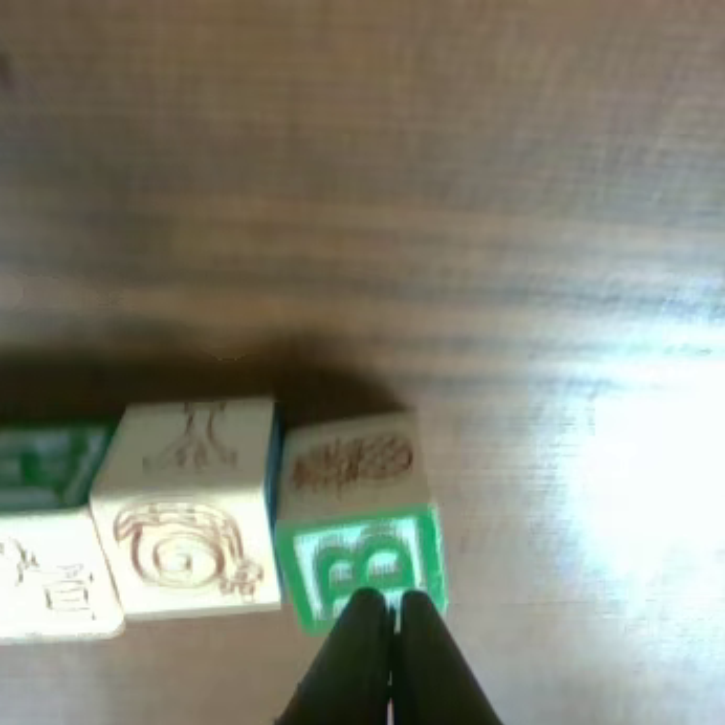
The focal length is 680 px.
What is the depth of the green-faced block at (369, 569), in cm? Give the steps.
Physical size ≈ 3.0 cm
Edges: (286, 579), (442, 562)
Apparent size = √((442 − 286)² + (579 − 562)²) = 157 px
Depth = focal length × physical size / apparent size = 680 × 3.0 / 157 = 13.0 cm
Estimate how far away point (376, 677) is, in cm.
7.0
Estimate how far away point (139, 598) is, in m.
0.128
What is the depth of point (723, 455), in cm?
16.2
